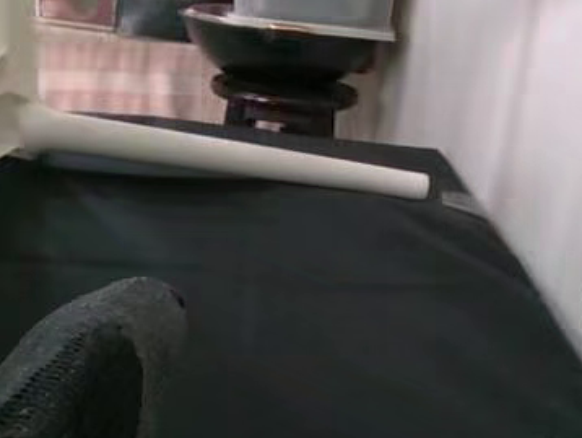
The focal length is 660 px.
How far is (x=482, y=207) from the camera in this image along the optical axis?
661 millimetres

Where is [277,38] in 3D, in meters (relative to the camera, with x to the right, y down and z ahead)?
(-0.022, -0.302, 1.118)

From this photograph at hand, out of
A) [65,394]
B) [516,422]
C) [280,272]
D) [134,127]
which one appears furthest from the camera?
[134,127]

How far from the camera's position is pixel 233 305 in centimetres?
42.3

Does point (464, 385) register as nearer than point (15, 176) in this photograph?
Yes

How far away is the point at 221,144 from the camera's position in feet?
2.166

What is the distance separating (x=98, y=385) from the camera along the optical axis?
7.3 cm

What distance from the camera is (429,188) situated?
702 millimetres

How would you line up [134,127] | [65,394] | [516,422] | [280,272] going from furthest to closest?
1. [134,127]
2. [280,272]
3. [516,422]
4. [65,394]

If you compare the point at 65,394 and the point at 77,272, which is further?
the point at 77,272

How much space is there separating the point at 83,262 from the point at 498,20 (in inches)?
18.20

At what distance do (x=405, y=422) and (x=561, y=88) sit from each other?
0.293m

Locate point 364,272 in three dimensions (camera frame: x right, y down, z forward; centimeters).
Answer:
(5.4, 3.9, 48.4)

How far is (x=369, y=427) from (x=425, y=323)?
115mm

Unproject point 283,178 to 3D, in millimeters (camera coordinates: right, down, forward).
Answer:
(-7, -40, 661)

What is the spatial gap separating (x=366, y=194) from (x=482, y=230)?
0.395ft

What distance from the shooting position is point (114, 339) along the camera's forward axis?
0.255 feet

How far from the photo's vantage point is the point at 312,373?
14.10 inches

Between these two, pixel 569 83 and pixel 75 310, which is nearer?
pixel 75 310

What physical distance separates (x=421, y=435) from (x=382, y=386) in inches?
1.57

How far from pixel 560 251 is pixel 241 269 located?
228 mm

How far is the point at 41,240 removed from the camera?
1.580 ft

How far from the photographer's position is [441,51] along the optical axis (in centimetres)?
86.0
